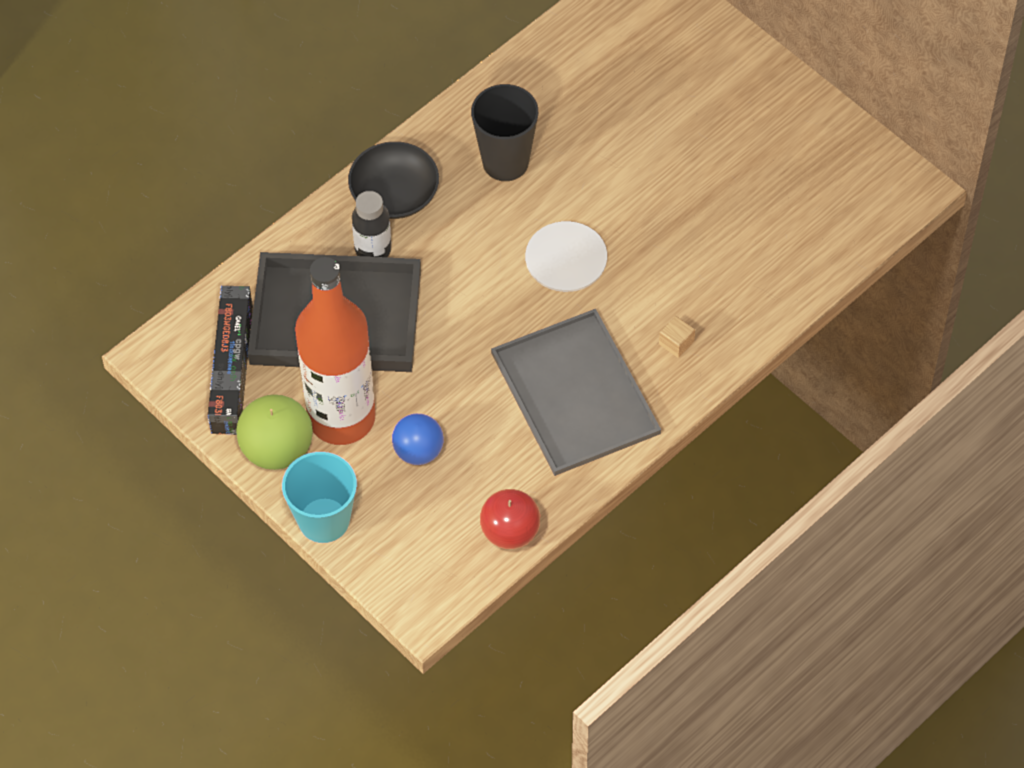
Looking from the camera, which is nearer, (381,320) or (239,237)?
(381,320)

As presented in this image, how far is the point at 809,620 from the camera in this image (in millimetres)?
3175

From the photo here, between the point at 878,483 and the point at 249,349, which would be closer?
the point at 878,483

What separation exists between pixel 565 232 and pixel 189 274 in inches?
38.58

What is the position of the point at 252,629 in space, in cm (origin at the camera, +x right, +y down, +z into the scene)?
(-34.6, 32.7, 398.4)

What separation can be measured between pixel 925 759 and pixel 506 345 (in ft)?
3.028

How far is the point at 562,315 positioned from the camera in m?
3.389

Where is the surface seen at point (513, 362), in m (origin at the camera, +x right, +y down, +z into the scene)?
(0.002, -0.024, 3.355)

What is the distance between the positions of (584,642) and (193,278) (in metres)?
0.797

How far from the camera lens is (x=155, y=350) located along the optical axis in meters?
3.370

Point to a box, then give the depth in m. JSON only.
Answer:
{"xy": [230, 359], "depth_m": 3.313}

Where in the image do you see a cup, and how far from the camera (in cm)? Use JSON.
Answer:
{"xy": [320, 495], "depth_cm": 326.3}

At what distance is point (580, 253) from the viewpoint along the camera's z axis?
11.242 ft

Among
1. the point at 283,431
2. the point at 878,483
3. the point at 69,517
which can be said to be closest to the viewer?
the point at 878,483

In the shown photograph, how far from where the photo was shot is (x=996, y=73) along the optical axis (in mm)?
3266

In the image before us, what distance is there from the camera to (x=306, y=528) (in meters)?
3.212

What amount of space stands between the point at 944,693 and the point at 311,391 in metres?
1.098

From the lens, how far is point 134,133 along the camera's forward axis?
4396 millimetres

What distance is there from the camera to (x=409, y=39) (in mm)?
4479
